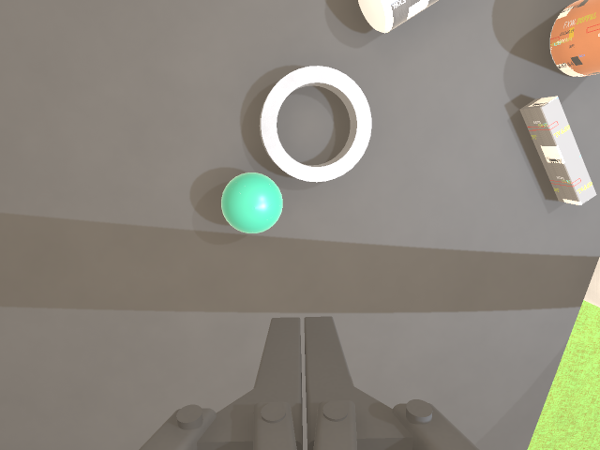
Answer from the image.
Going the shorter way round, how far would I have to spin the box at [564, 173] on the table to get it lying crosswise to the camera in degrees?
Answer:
58
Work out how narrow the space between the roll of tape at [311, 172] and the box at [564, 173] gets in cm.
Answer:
17.0
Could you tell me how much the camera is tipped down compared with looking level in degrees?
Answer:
75
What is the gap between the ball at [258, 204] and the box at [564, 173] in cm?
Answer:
26.8
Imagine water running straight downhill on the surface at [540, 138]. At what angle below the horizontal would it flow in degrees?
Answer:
90
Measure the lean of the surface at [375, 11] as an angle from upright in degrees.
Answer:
0
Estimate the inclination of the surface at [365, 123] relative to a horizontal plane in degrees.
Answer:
0
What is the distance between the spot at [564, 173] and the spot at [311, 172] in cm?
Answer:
26.7
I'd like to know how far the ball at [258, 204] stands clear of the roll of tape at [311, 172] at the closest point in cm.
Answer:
1.3
